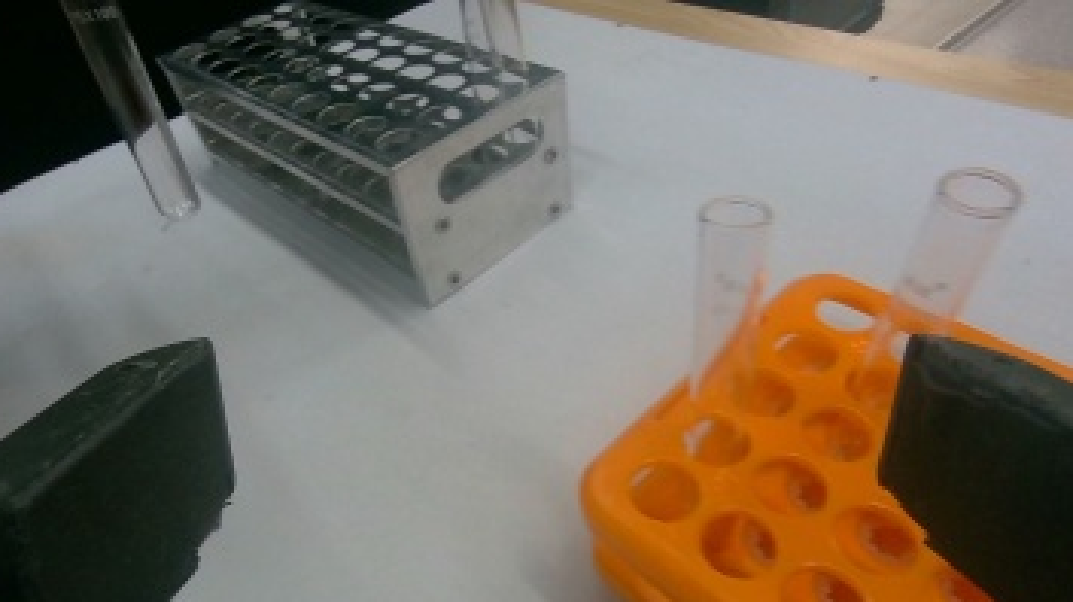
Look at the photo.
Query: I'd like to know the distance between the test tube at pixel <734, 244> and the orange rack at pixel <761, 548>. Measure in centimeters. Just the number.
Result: 8
